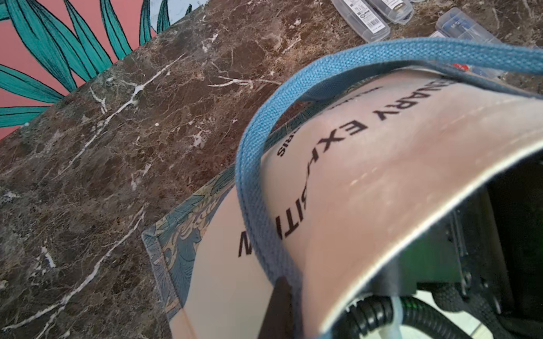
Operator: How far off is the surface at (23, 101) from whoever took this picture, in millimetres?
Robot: 517mm
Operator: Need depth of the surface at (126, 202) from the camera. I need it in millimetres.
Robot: 443mm
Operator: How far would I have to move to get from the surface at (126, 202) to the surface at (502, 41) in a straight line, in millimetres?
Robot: 639mm
